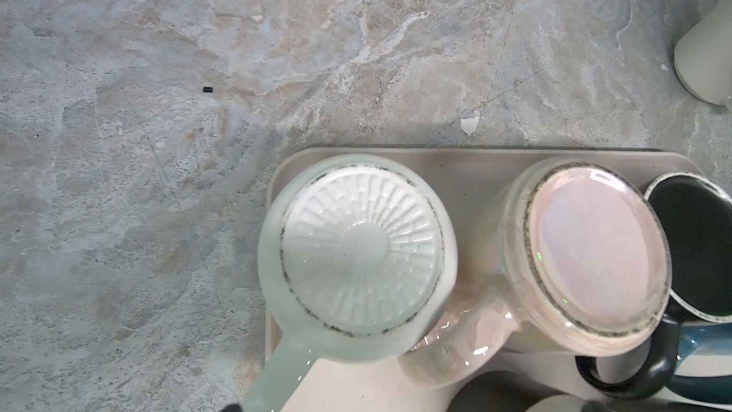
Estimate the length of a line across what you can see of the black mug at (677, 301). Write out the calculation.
Actual span: about 12.5 cm
Opposite edges: (637, 398), (723, 190)
Apparent span = sqrt((723 - 637)^2 + (398 - 190)^2) = 225 px
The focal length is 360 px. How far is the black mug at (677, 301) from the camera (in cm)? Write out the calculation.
Distance from the camera = focal length * actual span / apparent span = 360 * 12.5 / 225 = 20.0 cm
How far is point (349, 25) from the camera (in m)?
0.317
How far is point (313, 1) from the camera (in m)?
0.317
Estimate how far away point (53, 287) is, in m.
0.205
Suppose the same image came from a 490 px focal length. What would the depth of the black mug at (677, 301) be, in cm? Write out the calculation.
Distance from the camera = focal length * actual span / apparent span = 490 * 12.5 / 225 = 27.2 cm
